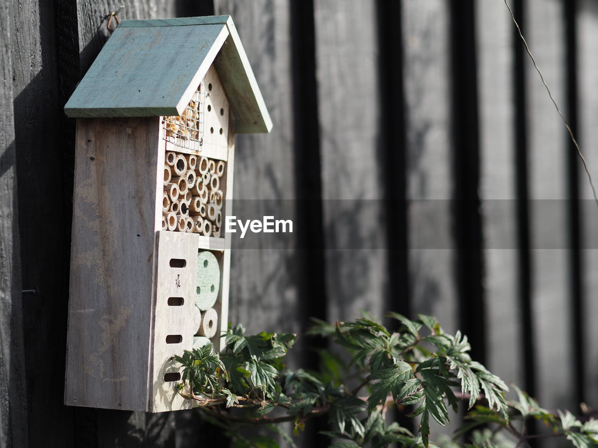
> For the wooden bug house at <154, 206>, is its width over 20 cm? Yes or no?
No.
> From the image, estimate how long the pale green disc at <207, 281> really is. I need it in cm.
Around 4.6 cm.
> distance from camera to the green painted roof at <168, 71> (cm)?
Around 57.7 cm.
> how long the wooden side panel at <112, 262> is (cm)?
Around 20.0 cm.
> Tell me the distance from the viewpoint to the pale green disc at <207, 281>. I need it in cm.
Around 63.9 cm.
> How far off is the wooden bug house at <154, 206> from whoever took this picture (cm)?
Around 57.0 cm.
